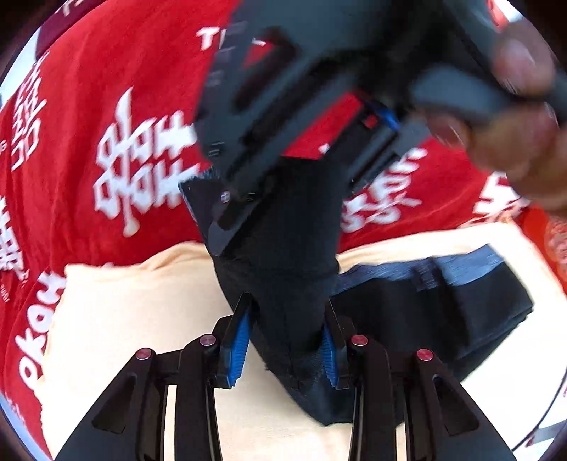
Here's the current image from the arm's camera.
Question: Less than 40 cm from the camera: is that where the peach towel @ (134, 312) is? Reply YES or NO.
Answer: YES

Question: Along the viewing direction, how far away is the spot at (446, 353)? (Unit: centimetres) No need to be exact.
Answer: I'd estimate 19 cm.

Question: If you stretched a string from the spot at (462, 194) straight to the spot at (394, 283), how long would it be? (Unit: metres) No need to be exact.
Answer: Around 0.24 m.

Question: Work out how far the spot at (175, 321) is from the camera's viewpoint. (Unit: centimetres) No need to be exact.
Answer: 26 cm from the camera.

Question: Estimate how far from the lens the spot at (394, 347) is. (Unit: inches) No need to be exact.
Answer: I'd say 8 in.

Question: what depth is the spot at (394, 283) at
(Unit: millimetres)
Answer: Its depth is about 272 mm.

